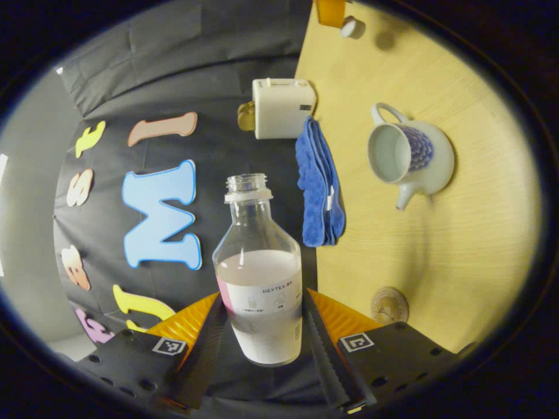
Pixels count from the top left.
the point at 141,170 camera depth: 482 mm
d(the point at 141,170, the point at 222,163): 287 mm
distance the point at 362,212 to the point at 250,87: 573 mm
the point at 272,314–the point at 269,142 distance: 562 mm
